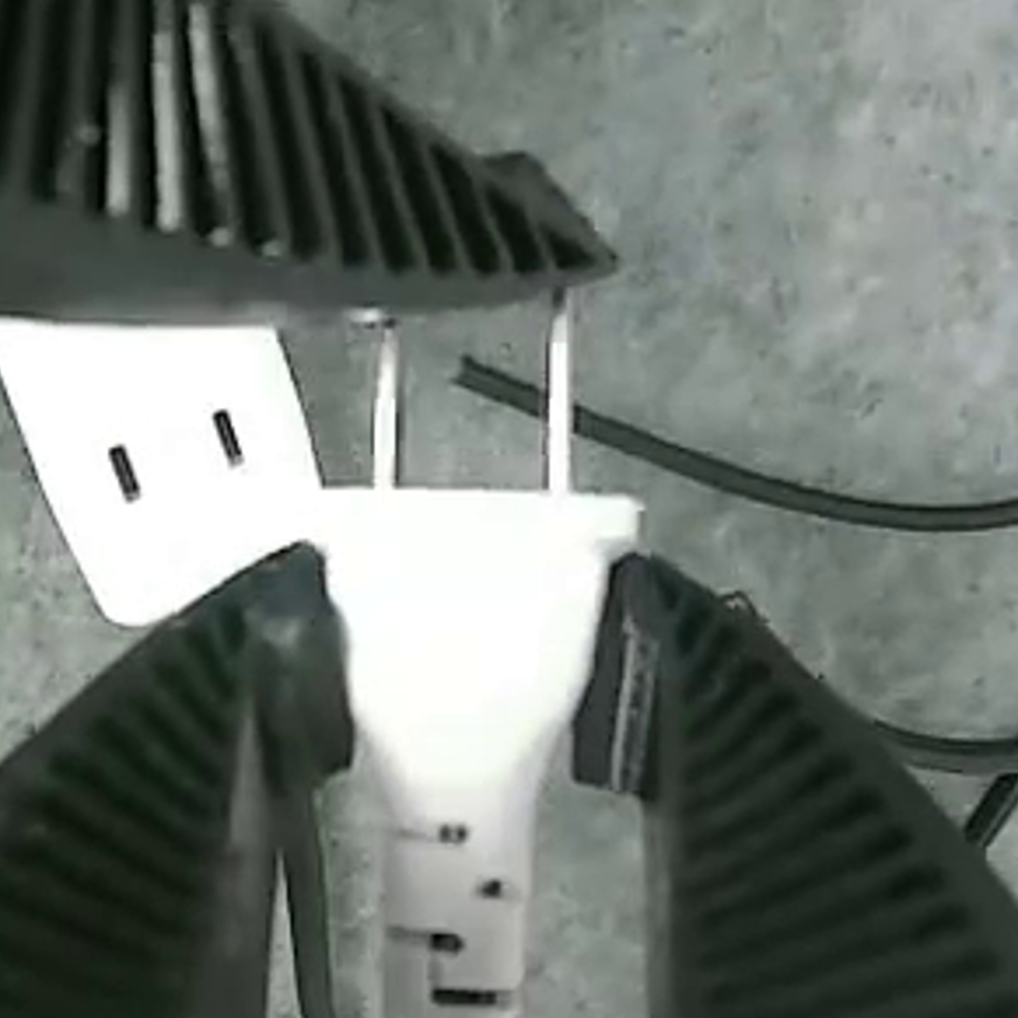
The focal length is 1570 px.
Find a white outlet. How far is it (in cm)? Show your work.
Pixel: (169, 439)
Edge pixels: (41, 481), (294, 389)
Apparent size = sqrt((294 - 41)**2 + (481 - 389)**2) = 269 px
Real size ~ 2.9 cm
Depth = focal length * real size / apparent size = 1570 * 2.9 / 269 = 16.9 cm
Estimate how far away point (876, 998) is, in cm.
8.3
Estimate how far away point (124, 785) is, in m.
0.10
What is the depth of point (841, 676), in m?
0.23
